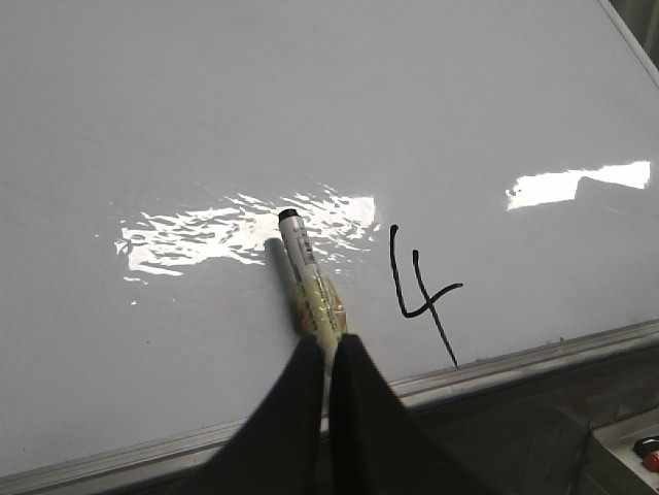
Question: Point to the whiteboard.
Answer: 310,124

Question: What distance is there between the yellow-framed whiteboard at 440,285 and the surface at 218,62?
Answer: Yellow-framed whiteboard not found

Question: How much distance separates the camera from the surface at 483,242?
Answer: 39 centimetres

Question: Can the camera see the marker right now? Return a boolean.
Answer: True

